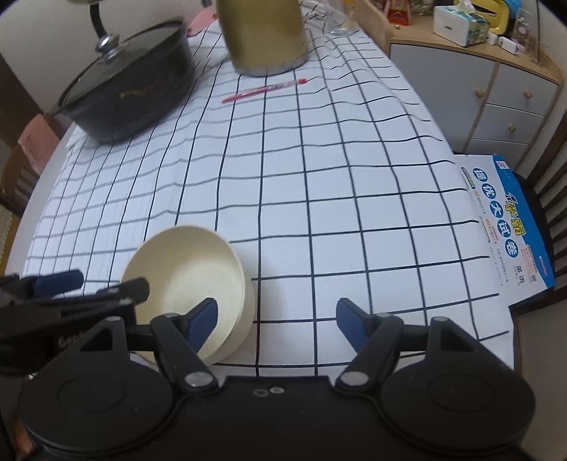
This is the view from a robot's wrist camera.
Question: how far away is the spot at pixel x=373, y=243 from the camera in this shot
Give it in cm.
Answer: 22.4 centimeters

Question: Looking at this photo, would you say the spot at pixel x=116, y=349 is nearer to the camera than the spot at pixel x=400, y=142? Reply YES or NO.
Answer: YES

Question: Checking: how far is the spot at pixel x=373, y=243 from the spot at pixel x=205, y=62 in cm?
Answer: 48.7 centimeters

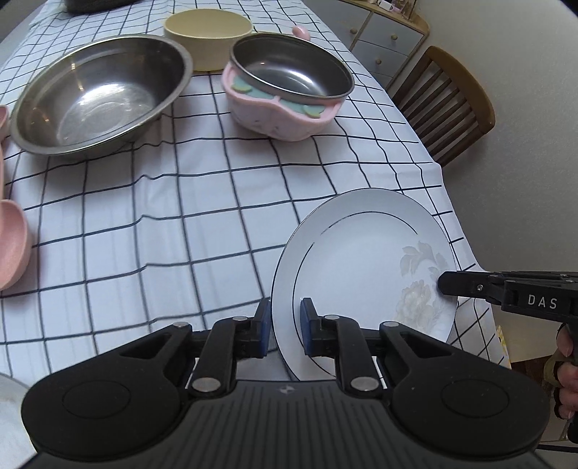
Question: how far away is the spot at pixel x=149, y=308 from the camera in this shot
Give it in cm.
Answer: 16.4 centimeters

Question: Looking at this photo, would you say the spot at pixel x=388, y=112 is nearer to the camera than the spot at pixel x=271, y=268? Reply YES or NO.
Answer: NO

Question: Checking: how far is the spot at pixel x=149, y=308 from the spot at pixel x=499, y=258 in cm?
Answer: 101.0 centimeters

